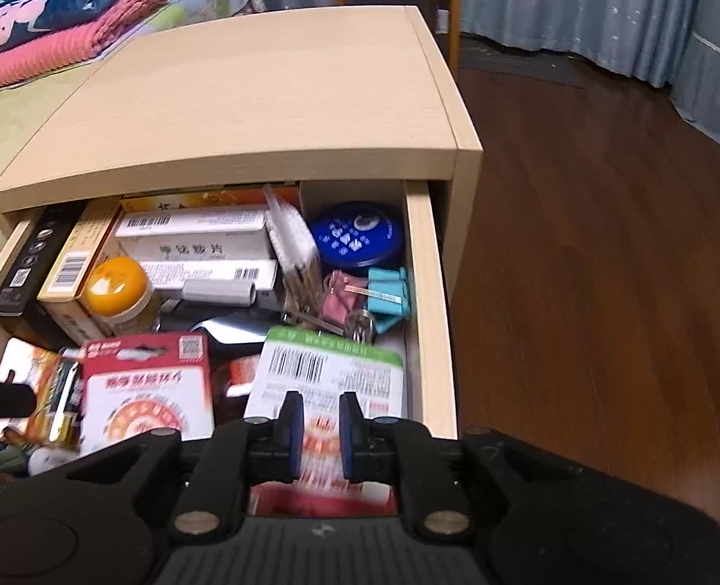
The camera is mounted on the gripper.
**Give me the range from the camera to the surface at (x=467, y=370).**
I'd say 71.7 centimetres.

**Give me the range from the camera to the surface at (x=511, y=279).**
I'd say 82.9 centimetres.

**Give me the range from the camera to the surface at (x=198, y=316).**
I'd say 26.2 centimetres.

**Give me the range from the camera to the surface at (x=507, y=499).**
I'd say 6.1 centimetres.

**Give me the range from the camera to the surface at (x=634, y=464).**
I'd say 58.8 centimetres.

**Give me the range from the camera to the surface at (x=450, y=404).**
I'd say 19.8 centimetres.

